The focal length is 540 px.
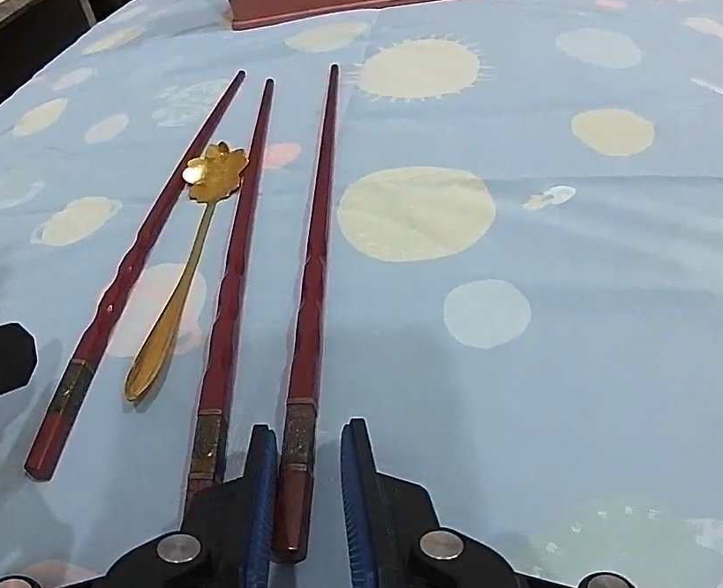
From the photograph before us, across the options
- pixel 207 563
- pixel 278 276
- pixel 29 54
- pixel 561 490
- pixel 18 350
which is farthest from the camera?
pixel 29 54

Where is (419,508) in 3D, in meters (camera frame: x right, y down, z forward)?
(0.010, 0.036, 0.088)

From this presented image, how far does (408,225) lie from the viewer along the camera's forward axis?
178 mm

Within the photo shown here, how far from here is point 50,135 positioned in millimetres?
289

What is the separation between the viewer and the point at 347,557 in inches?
4.27

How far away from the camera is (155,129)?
260 mm

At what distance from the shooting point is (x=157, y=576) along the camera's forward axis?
0.07m

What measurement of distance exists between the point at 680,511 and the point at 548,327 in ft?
0.20

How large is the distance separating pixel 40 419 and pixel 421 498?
122 millimetres

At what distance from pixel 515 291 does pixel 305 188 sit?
89 mm

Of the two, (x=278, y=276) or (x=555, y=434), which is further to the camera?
(x=278, y=276)

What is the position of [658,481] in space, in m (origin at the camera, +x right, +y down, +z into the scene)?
(0.069, 0.042, 0.107)

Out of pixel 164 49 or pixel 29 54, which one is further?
pixel 29 54

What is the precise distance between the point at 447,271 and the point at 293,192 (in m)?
0.07

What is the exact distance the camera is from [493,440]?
123mm

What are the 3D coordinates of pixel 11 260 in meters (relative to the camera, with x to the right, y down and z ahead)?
(-0.154, -0.016, 0.206)

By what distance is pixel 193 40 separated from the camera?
35.3cm

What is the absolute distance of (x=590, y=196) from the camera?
0.569 feet

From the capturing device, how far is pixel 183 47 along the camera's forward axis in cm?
34.7

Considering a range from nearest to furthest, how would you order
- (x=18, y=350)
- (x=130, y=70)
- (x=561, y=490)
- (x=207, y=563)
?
(x=207, y=563) → (x=561, y=490) → (x=18, y=350) → (x=130, y=70)

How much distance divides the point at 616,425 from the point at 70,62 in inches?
18.88

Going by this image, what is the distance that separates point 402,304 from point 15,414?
5.01 inches

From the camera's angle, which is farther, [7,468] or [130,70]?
[130,70]
